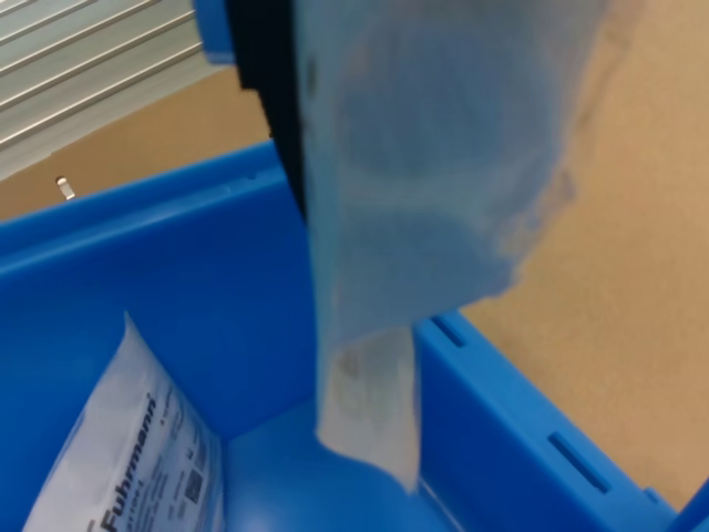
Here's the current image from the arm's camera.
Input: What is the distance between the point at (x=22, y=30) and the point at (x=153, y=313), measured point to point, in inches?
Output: ~16.3 in.
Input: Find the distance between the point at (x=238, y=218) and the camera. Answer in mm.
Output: ~190 mm.
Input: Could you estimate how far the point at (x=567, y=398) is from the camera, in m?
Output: ~0.269 m.
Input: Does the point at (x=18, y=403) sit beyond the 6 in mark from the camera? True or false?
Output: True.
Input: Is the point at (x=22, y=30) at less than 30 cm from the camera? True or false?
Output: False.
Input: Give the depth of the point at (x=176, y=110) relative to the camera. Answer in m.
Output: ~0.419 m.
